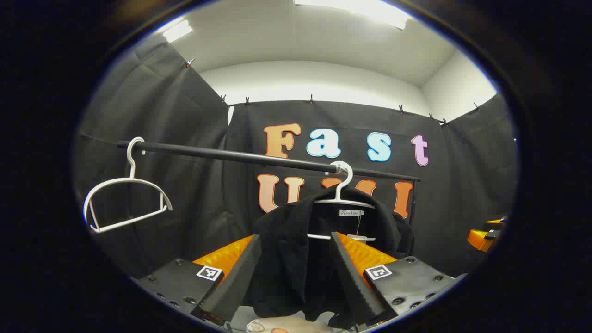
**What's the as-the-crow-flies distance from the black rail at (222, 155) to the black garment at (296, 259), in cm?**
Approx. 29.2 centimetres.

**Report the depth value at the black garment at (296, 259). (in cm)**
Approx. 27.4 centimetres.

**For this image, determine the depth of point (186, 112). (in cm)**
Approx. 68.9 centimetres.

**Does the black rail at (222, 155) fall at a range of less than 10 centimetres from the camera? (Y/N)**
N.

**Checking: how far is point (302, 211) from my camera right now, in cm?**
Approx. 29.9 centimetres.

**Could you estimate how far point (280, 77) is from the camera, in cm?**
Approx. 155.9 centimetres.

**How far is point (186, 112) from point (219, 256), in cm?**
Approx. 100.5 centimetres.

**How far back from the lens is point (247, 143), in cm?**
Approx. 121.8 centimetres.

